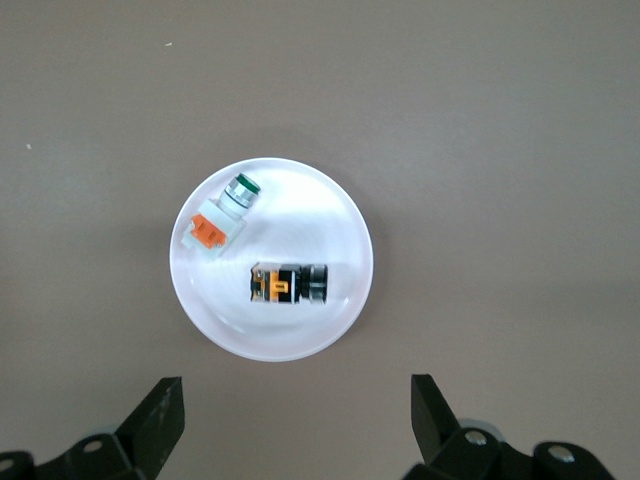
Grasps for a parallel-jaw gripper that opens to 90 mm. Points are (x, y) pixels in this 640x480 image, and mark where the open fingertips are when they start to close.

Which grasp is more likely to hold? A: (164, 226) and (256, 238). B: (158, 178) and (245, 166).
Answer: A

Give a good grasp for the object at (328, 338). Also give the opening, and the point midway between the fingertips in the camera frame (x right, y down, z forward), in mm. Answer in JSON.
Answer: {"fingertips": [[194, 178], [251, 239]], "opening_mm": 75, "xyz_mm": [-90, -30, 352]}

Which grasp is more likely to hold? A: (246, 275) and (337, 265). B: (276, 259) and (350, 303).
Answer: A

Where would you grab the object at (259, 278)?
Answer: [[291, 306], [292, 252]]

